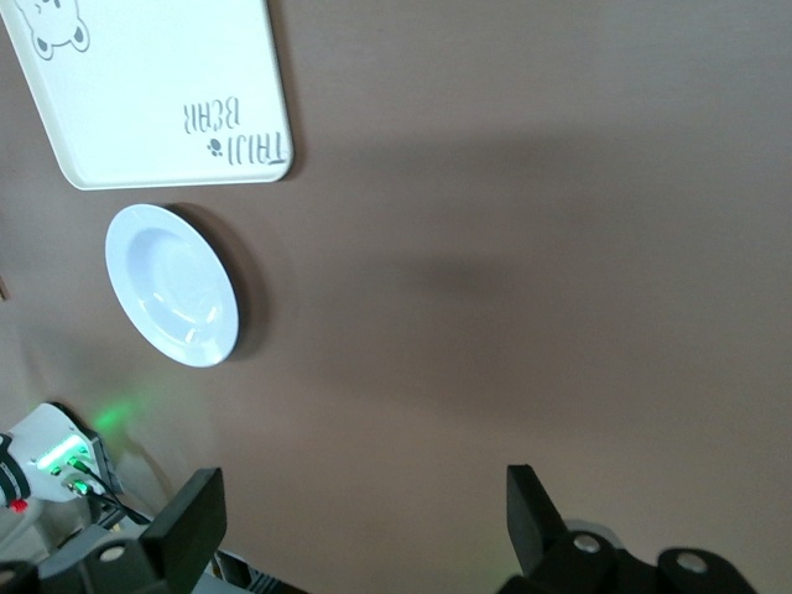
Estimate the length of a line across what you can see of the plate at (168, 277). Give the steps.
Real span ~ 21.8 cm
Opposite edges: (121, 210), (222, 360)
Span in pixels = sqrt((222 - 121)**2 + (360 - 210)**2) = 181 px
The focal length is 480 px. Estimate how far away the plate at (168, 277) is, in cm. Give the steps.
Distance from the camera = focal length * real span / span in pixels = 480 * 21.8 / 181 = 57.8 cm
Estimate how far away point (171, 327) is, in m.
0.649
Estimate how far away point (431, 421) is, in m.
0.542
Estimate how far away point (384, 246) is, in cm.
47.9
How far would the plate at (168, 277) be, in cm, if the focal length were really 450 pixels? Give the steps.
Distance from the camera = focal length * real span / span in pixels = 450 * 21.8 / 181 = 54.2 cm
